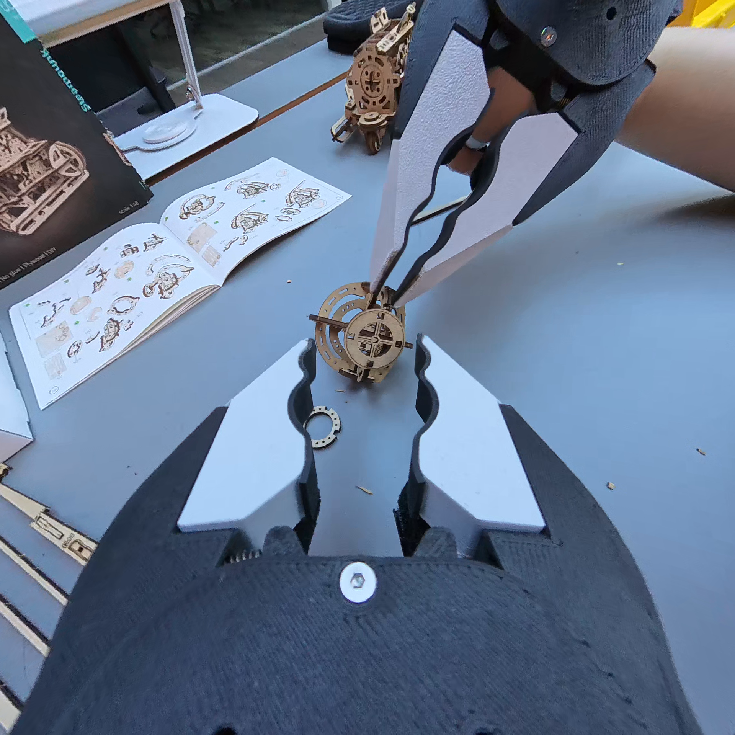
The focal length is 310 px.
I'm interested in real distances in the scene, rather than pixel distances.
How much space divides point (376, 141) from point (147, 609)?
39.1cm

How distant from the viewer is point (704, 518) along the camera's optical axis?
0.137 meters

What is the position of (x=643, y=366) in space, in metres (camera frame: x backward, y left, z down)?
(-0.175, -0.156, -0.001)

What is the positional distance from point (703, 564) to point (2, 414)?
38.9 cm

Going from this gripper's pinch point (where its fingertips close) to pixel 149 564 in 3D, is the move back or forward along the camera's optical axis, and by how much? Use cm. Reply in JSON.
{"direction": "back", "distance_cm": 9.6}

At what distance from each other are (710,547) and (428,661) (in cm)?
16.8

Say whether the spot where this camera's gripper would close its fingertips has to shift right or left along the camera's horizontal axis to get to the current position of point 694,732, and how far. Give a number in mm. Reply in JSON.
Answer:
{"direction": "right", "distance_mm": 42}

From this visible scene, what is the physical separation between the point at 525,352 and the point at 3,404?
0.347 metres

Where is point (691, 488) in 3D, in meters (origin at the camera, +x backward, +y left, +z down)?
(-0.142, -0.150, 0.056)

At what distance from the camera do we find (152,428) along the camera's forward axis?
0.201 m

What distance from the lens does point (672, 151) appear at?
19.7 centimetres

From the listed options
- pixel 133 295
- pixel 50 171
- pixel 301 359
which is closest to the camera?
pixel 301 359

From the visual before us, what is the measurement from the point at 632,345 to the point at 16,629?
0.361m

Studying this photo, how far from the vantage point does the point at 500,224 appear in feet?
0.452

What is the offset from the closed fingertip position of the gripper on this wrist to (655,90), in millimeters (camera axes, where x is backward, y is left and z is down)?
(-22, -164, -142)

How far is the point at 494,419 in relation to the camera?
8.7 cm

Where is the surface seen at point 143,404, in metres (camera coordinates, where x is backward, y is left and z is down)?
(-0.211, 0.153, 0.025)

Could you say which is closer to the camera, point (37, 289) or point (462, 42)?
point (462, 42)

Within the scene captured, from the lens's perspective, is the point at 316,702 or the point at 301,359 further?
the point at 301,359

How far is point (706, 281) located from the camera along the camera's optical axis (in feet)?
0.643

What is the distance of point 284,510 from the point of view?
6.9 centimetres

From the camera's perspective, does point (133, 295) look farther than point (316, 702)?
Yes

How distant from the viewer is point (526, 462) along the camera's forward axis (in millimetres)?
75

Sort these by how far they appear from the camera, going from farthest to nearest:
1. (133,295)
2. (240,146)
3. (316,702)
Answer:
(240,146), (133,295), (316,702)

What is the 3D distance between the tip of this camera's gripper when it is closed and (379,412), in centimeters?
5.2

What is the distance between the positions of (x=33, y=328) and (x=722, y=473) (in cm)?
47.6

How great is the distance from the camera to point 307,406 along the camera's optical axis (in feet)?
0.359
